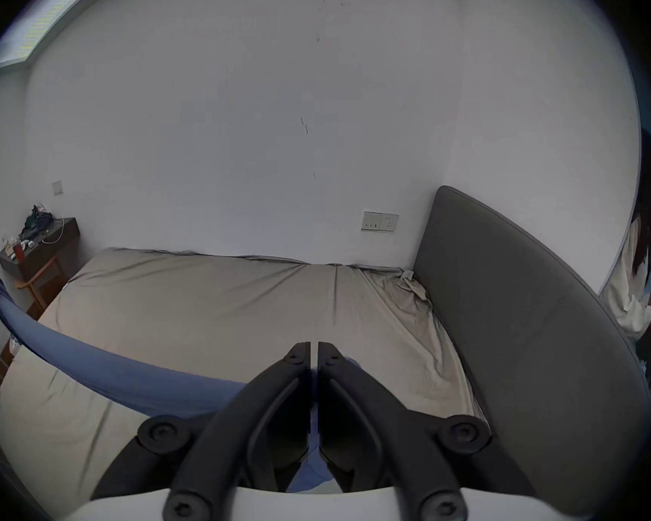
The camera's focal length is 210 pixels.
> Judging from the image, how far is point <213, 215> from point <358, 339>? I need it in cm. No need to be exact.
84 cm
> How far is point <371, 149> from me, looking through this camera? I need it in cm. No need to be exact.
82 cm
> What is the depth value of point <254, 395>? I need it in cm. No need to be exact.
6 cm
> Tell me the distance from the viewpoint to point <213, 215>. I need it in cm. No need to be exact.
91 cm
